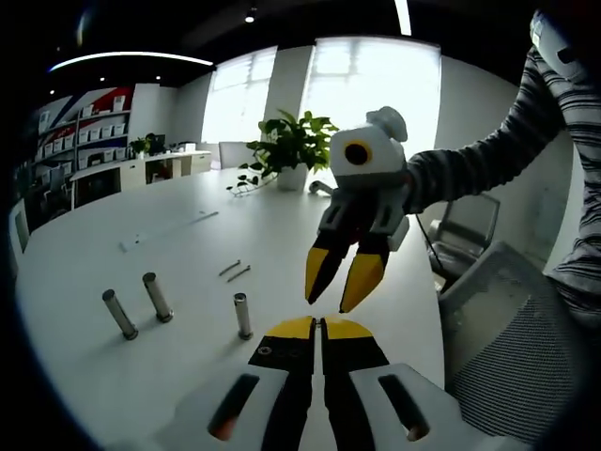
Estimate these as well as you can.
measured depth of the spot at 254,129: 296.4 centimeters.
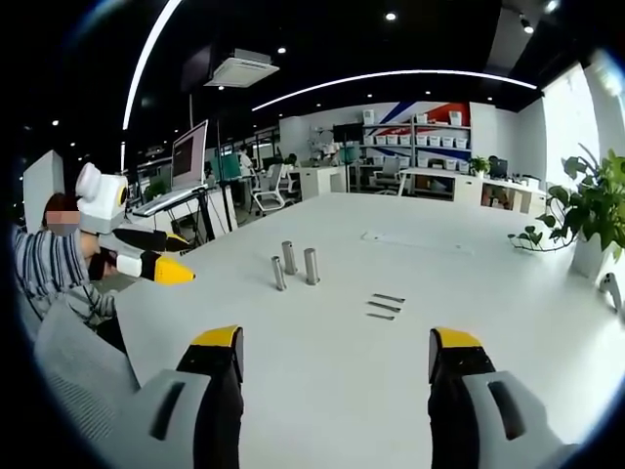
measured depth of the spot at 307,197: 369.5 centimeters.
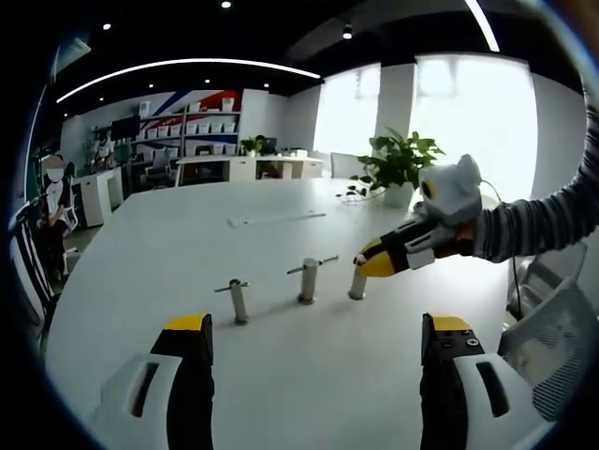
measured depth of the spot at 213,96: 402.3 centimeters.
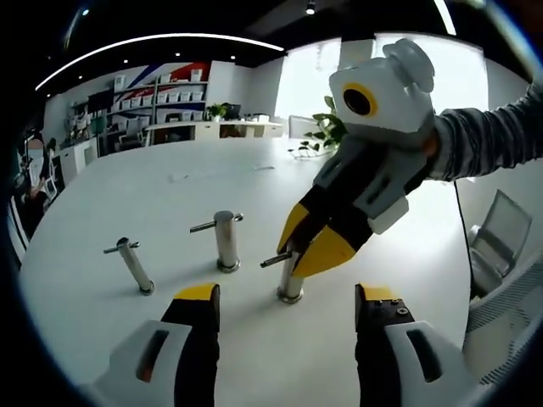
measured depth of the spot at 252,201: 32.8 centimeters.
